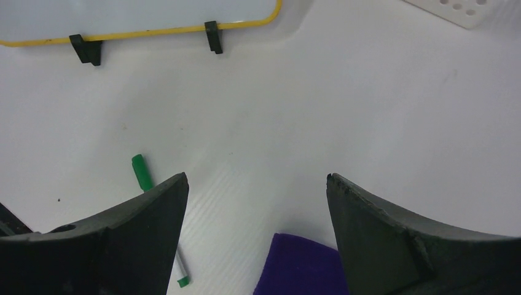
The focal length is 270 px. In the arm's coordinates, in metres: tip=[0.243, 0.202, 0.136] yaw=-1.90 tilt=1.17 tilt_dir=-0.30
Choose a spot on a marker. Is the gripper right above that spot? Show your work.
Marker: at (144, 177)
Where the gripper would land: (265, 199)
Gap right in the picture ≈ -0.128 m
Gap up in the picture ≈ 0.022 m
Picture right, in the arm's axes = (cos(yaw), sin(yaw)) = (cos(-1.90), sin(-1.90)) = (-0.323, -0.946)
Picture up, in the arm's axes = (-sin(yaw), cos(yaw)) = (0.946, -0.323)
Move = gap right * picture right + gap up * picture up = -0.128 * (-0.323, -0.946) + 0.022 * (0.946, -0.323) = (0.062, 0.114) m
New position = tip + move = (0.243, 0.202) + (0.062, 0.114) = (0.305, 0.316) m
Length of the move = sqrt(0.062^2 + 0.114^2) = 0.130 m
Lined up (within 0.02 m)? 0.130 >= 0.02, so no
